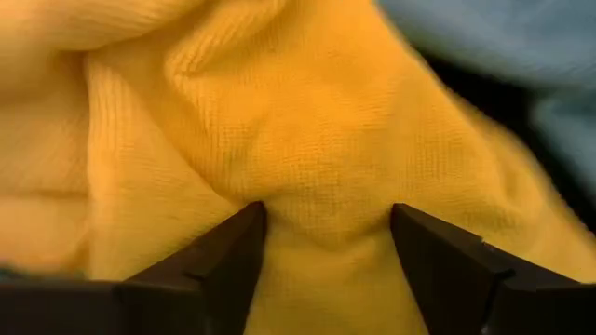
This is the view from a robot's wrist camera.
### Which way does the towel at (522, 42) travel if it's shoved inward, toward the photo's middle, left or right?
left

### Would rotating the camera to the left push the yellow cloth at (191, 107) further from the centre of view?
no

